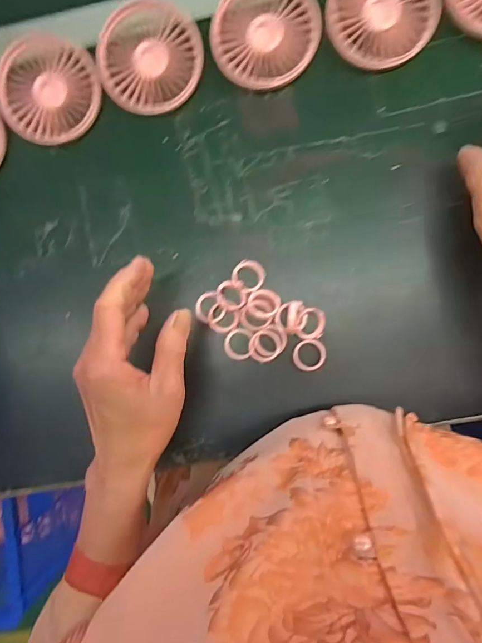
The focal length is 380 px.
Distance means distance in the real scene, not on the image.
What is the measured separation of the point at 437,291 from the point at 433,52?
20.3 cm

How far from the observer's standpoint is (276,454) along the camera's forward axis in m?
0.250

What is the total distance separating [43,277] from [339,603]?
346mm

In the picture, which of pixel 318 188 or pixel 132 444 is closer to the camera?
pixel 132 444

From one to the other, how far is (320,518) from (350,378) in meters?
0.175

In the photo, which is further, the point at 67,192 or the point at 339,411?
the point at 67,192

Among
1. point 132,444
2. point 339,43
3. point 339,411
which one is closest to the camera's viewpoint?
point 132,444

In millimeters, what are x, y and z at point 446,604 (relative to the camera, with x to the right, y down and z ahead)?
(89, 123, 156)

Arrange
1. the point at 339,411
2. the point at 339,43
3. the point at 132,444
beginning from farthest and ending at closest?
the point at 339,43 → the point at 339,411 → the point at 132,444

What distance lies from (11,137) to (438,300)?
41.4cm

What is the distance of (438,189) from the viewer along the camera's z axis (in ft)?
1.086

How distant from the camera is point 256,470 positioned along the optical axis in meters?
0.242

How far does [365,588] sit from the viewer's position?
0.168 meters

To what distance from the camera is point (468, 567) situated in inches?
6.05

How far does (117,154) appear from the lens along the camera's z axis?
0.358 m

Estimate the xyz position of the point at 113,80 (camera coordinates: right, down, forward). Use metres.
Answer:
(-0.112, -0.212, 0.346)

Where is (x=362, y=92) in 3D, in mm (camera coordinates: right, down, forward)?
(106, -199, 342)

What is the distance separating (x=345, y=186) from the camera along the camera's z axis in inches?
13.44

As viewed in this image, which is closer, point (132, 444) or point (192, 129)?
point (132, 444)

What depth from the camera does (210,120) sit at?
1.166 ft

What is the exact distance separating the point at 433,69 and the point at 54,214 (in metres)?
0.361

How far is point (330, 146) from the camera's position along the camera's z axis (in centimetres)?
34.5

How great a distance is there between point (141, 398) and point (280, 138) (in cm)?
25.9
